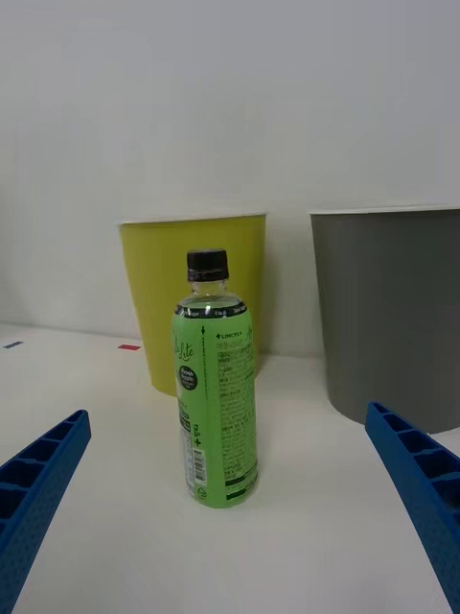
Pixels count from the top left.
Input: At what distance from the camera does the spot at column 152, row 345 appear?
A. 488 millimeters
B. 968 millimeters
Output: A
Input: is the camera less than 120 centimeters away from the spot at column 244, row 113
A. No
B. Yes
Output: B
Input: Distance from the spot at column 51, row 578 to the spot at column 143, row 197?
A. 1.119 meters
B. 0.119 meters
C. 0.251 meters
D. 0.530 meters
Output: D
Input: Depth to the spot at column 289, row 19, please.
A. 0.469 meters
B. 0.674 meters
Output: A
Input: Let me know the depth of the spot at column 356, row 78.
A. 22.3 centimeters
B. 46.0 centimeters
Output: B
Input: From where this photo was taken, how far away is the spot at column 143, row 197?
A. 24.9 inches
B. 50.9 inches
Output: A
